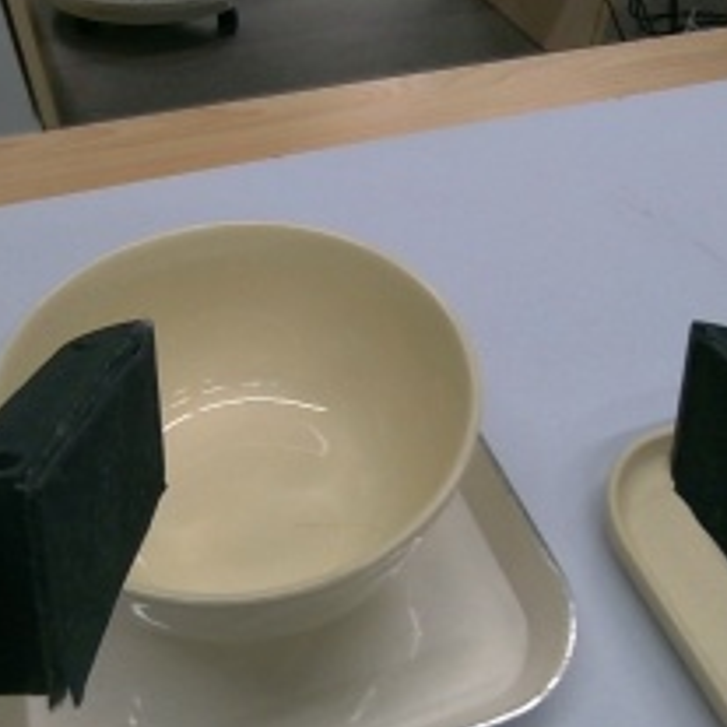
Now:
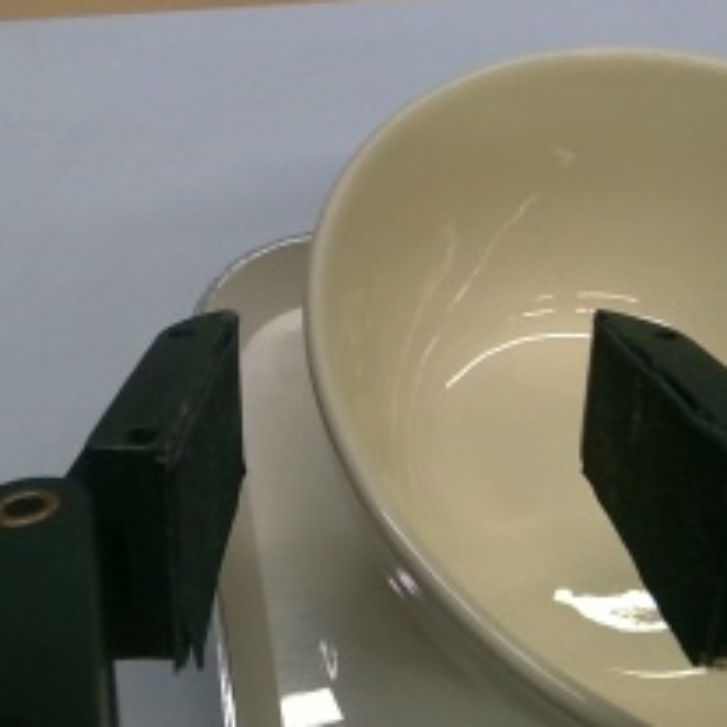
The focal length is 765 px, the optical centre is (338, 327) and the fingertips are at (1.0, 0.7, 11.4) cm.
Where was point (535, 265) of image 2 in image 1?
[201, 358]
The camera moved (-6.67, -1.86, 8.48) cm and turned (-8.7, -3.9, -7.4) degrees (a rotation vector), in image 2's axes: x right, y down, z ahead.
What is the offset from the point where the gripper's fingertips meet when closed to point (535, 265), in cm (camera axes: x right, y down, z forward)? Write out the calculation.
Same point in image 1: (201, 358)
Lens distortion: small
Corrected for the turn = (201, 358) rotated by (8.7, 3.9, 7.4) degrees = (258, 227)
Parallax in x = 258 - 535 = -277 px
Pixels from centre = 258 - 338 = -80 px
Depth = (focal length × move right - pixels from centre × move ahead) / parallax = (765 × (-6.67) - (-80) × 8.48) / (-277) = (-5102.55 - (-678.4)) / (-277) = -4424.15 / (-277) = 16.0 cm
Right of the camera = (x - centre x) × depth / focal length = (535 - 338) × 16.0 / 765 = 4.1 cm
Down from the camera = (y - centre y) × depth / focal length = (265 - 327) × 16.0 / 765 = -1.3 cm
Offset = (right, down, depth) - fingertips = (4.1, -1.3, 16.0) - (1.0, 0.7, 11.4) = (3.1, -2.0, 4.6) cm
Would the fingertips close on that exact spot? no
